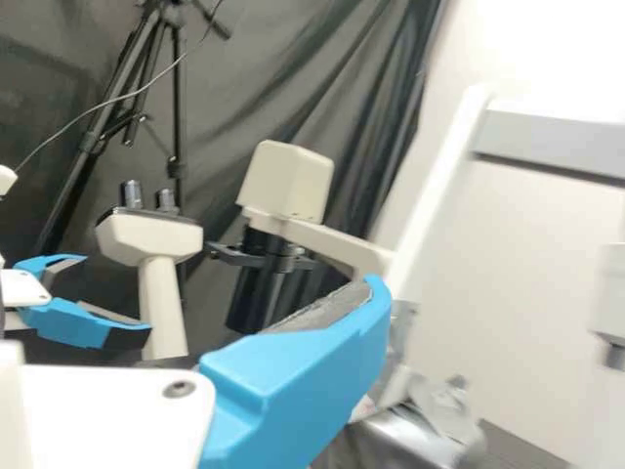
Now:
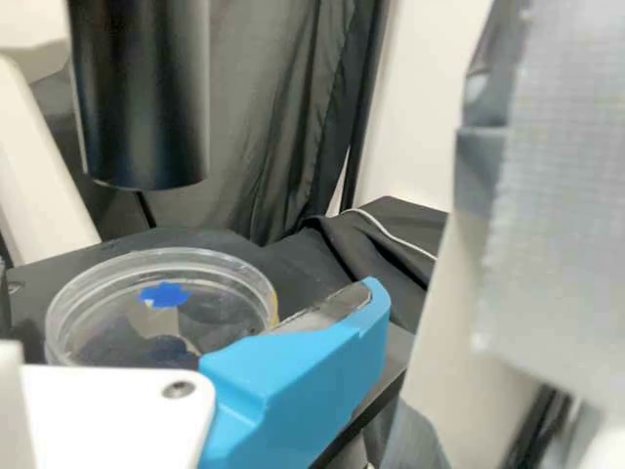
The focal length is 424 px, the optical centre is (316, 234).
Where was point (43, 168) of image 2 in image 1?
[176, 309]
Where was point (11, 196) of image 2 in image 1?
[160, 321]
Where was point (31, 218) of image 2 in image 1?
[166, 333]
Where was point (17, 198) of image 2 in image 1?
[162, 322]
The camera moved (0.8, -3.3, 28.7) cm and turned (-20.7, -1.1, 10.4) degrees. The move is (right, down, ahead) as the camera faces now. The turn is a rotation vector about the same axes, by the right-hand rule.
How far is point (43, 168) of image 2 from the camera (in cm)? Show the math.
Same point in image 1: (176, 309)
Lens distortion: small
With the camera's turn undone = (176, 309) rotated by (20.7, 1.1, -10.4) degrees = (188, 178)
Parallax in x = 188 - 43 = 145 px
Pixels from centre = 188 - 316 = -128 px
Depth = (focal length * move right - pixels from centre * move ahead) / parallax = (424 * 0.8 - (-128) * 28.7) / 145 = (339.2 - (-3673.6)) / 145 = 4012.8 / 145 = 27.7 cm
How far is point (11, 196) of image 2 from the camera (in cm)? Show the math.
Same point in image 1: (160, 321)
Lens distortion: small
With the camera's turn undone = (160, 321) rotated by (20.7, 1.1, -10.4) degrees = (176, 192)
Parallax in x = 176 - 11 = 165 px
Pixels from centre = 176 - 316 = -140 px
Depth = (focal length * move right - pixels from centre * move ahead) / parallax = (424 * 0.8 - (-140) * 28.7) / 165 = (339.2 - (-4018)) / 165 = 4357.2 / 165 = 26.4 cm
